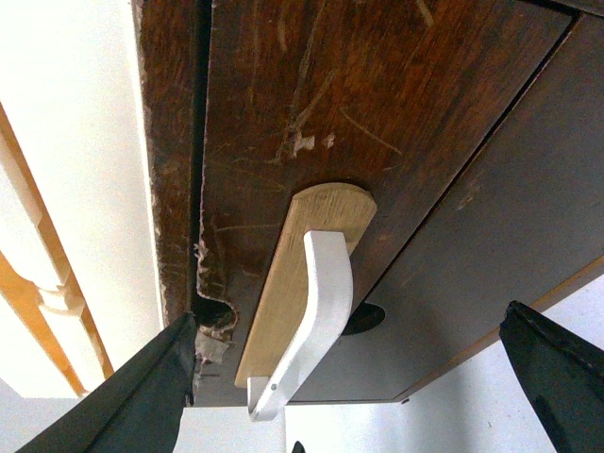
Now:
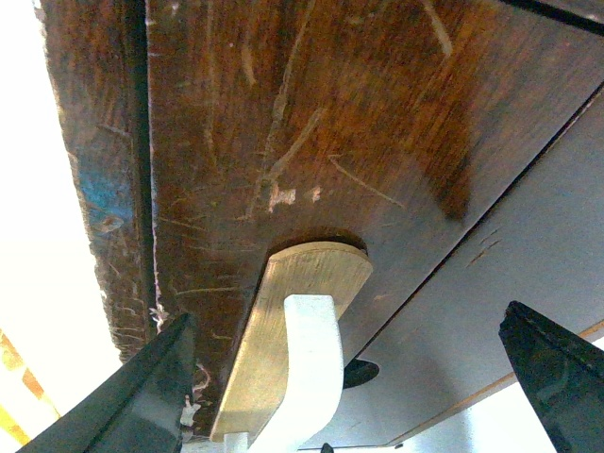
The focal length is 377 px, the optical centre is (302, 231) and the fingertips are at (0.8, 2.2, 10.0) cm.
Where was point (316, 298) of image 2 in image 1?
[330, 235]
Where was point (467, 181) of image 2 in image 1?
[451, 130]
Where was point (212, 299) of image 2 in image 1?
[245, 236]
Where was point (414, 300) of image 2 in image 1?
[414, 242]
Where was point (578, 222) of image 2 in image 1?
[547, 170]
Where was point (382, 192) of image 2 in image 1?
[383, 139]
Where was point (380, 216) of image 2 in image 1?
[382, 161]
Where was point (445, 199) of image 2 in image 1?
[434, 146]
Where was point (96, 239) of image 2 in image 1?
[158, 180]
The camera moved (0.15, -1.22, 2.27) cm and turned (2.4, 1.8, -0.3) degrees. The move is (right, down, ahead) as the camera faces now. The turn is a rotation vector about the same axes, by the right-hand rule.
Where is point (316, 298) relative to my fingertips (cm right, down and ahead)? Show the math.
Match in image 1: (330, 235)
Lens distortion: small
With the camera's turn undone = (330, 235) rotated by (-2.4, -1.8, 0.3) degrees = (318, 251)
Disparity in y = 251 - 298 = -47 px
Pixels from centre = 251 - 231 = 20 px
Depth = (focal length * move down - pixels from centre * move ahead) / disparity = (377 * (-1.22) - 20 * 2.27) / (-47) = (-459.94 - 45.4) / (-47) = -505.34 / (-47) = 10.8 cm
Right of the camera = (x - centre x) * depth / focal length = (316 - 302) * 10.8 / 377 = 0.4 cm
Down from the camera = (y - centre y) * depth / focal length = (298 - 231) * 10.8 / 377 = 1.9 cm
From the fingertips = (right, down, depth) - fingertips = (0.4, 1.9, 10.8) - (0.8, 2.2, 10.0) = (-0.4, -0.3, 0.8) cm
Would closing now pinch that exact spot? maybe
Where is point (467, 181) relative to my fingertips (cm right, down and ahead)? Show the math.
Match in image 1: (451, 130)
Lens distortion: small
With the camera's turn undone = (451, 130) rotated by (-2.4, -1.8, 0.3) degrees = (437, 149)
Disparity in y = 149 - 181 = -32 px
Pixels from centre = 149 - 231 = -82 px
Depth = (focal length * move down - pixels from centre * move ahead) / disparity = (377 * (-1.22) - (-82) * 2.27) / (-32) = (-459.94 - (-186.14)) / (-32) = -273.8 / (-32) = 8.6 cm
Right of the camera = (x - centre x) * depth / focal length = (467 - 302) * 8.6 / 377 = 3.8 cm
Down from the camera = (y - centre y) * depth / focal length = (181 - 231) * 8.6 / 377 = -1.1 cm
From the fingertips = (right, down, depth) - fingertips = (3.8, -1.1, 8.6) - (0.8, 2.2, 10.0) = (3.0, -3.3, -1.4) cm
Would closing now pinch that exact spot? no
